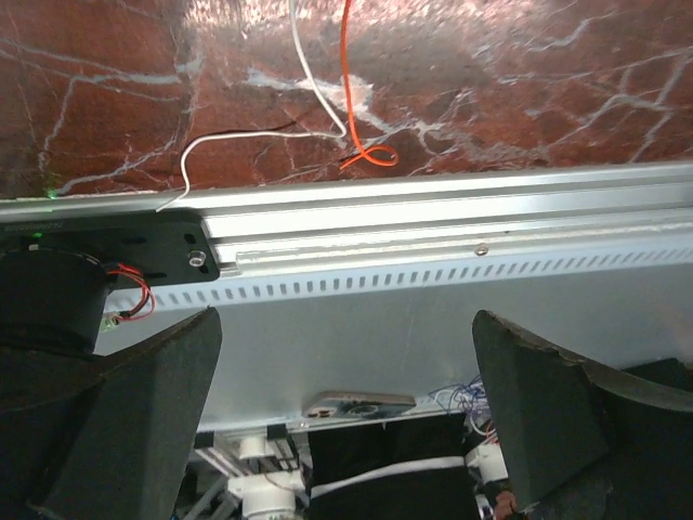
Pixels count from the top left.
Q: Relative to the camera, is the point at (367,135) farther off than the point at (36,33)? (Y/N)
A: Y.
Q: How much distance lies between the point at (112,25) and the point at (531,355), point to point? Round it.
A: About 8 in.
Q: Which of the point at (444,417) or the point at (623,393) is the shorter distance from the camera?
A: The point at (623,393).
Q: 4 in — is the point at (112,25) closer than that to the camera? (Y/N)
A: N.
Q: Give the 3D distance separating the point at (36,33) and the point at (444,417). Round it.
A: About 36 in.
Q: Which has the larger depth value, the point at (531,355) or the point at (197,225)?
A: The point at (197,225).
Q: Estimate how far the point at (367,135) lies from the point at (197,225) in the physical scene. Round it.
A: About 5 in.
